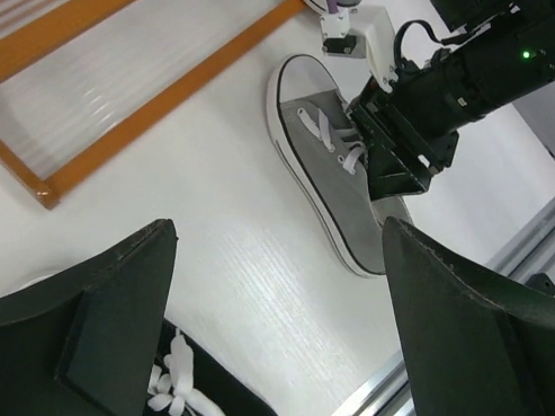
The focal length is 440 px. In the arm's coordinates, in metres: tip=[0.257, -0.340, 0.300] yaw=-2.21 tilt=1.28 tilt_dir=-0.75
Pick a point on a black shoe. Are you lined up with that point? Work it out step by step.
Black shoe: pixel (197, 404)
Going straight down, the gripper lands at: (181, 307)
Offset right in the image ≈ 0.007 m
Offset up in the image ≈ -0.072 m
Image right, in the arm's axes = (cos(yaw), sin(yaw)) = (cos(-2.21), sin(-2.21)) = (-0.597, -0.803)
Image up, in the arm's axes = (-sin(yaw), cos(yaw)) = (0.803, -0.597)
Move = offset right × image right + offset up × image up = 0.007 × (-0.597, -0.803) + (-0.072) × (0.803, -0.597) = (-0.062, 0.037) m
New position = tip + move = (0.257, -0.340) + (-0.062, 0.037) = (0.195, -0.303) m
Distance to move = √((-0.062)² + 0.037²) = 0.072 m
Lined up (within 0.02 m)? 0.072 ≥ 0.02, so no
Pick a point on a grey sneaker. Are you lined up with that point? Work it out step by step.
Grey sneaker: pixel (315, 138)
Going straight down, the gripper lands at: (181, 307)
Offset right in the image ≈ 0.114 m
Offset up in the image ≈ 0.161 m
Image right, in the arm's axes = (cos(yaw), sin(yaw)) = (cos(-2.21), sin(-2.21)) = (-0.597, -0.803)
Image up, in the arm's axes = (-sin(yaw), cos(yaw)) = (0.803, -0.597)
Move = offset right × image right + offset up × image up = 0.114 × (-0.597, -0.803) + 0.161 × (0.803, -0.597) = (0.061, -0.188) m
New position = tip + move = (0.257, -0.340) + (0.061, -0.188) = (0.318, -0.528) m
Distance to move = √(0.061² + (-0.188)²) = 0.198 m
Lined up (within 0.02 m)? 0.198 ≥ 0.02, so no
